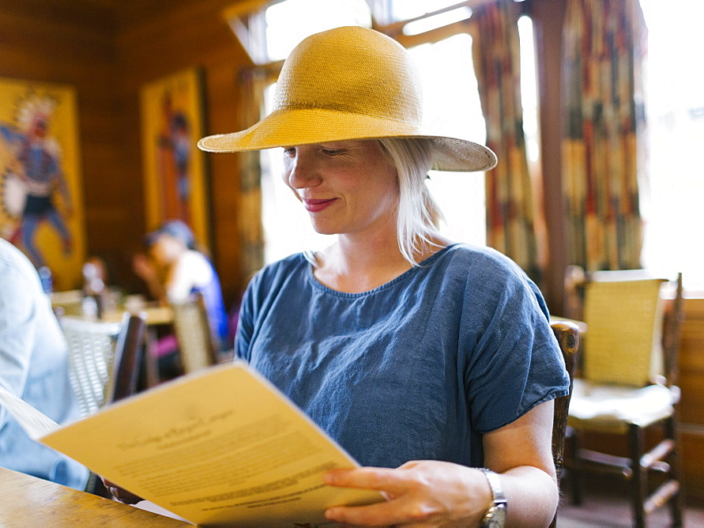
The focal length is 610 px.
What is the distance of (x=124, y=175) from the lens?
255 inches

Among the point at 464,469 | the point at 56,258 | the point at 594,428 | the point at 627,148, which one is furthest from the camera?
the point at 56,258

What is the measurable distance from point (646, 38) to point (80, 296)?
447cm

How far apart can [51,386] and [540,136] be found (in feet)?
9.64

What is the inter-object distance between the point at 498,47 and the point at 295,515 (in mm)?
3290

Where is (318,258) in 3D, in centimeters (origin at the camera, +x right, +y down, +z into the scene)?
(-7, -1, 125)

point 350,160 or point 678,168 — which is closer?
point 350,160

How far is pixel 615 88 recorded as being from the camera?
3.11m

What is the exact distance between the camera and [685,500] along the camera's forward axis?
2843mm

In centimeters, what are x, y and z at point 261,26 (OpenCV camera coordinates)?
(-75, -197, 503)

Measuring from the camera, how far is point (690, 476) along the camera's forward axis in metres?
2.92

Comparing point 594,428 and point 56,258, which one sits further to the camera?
point 56,258

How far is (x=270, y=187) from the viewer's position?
488 centimetres

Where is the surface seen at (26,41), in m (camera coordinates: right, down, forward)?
(-3.16, -2.16, 5.82)

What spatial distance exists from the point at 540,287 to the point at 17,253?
107 inches

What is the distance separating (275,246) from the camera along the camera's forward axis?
496 cm

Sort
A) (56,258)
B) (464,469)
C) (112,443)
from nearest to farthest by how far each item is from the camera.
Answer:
(112,443)
(464,469)
(56,258)

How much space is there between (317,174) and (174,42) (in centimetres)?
543

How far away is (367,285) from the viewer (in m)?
1.09

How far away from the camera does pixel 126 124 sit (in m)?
6.49

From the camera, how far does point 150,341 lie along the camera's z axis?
10.7 feet

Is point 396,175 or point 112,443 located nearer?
point 112,443

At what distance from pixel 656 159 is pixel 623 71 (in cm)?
48
